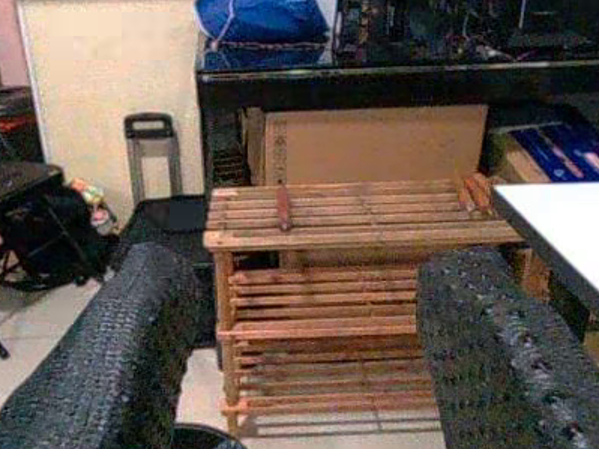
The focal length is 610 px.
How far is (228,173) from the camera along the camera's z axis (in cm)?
123.2

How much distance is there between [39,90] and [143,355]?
5.862ft

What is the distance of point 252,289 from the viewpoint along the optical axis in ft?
3.698

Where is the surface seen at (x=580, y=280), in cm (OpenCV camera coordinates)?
(19.1, 3.8, 42.5)

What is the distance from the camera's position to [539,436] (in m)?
0.065

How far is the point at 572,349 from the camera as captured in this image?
0.074 m

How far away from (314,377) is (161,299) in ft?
3.840

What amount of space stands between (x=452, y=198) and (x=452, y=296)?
1015 millimetres

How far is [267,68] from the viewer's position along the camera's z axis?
1.095m

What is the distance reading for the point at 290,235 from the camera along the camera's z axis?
3.121 feet

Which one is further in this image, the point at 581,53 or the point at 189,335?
the point at 581,53

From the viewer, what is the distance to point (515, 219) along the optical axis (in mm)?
522

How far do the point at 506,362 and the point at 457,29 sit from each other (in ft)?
4.269

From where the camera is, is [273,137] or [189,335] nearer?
[189,335]

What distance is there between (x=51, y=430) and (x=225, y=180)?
3.840 feet

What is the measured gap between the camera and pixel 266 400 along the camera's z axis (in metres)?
1.100

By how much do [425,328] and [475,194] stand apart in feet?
3.229

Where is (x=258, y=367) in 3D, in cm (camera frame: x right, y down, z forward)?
(-8.2, 28.1, 119.4)

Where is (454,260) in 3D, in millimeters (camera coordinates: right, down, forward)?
(24, 6, 98)

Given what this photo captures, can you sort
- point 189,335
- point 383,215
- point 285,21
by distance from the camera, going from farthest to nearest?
point 285,21
point 383,215
point 189,335

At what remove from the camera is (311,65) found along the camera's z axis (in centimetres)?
109.6

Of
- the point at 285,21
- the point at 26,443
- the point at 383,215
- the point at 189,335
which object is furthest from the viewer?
the point at 285,21

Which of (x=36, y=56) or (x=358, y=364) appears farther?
(x=36, y=56)
